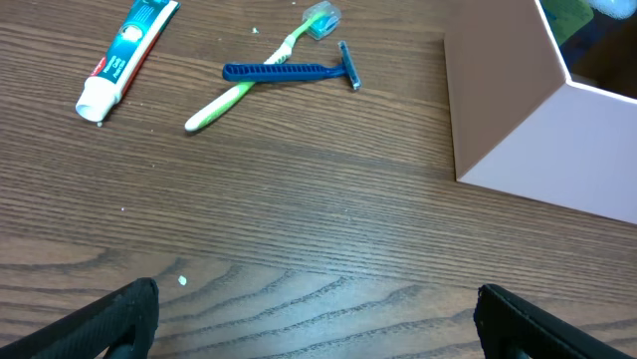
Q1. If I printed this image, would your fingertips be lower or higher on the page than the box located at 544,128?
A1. lower

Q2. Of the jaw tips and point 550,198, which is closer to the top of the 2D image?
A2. point 550,198

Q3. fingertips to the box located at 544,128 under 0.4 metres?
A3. yes

